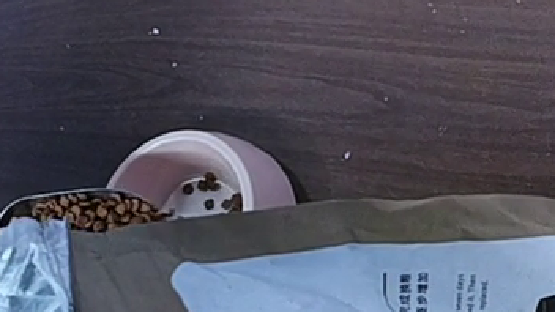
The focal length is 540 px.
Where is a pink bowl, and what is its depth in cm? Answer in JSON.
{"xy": [175, 159], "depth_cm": 42.3}
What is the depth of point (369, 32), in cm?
41.8
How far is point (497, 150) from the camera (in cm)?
34.1
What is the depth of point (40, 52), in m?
0.62
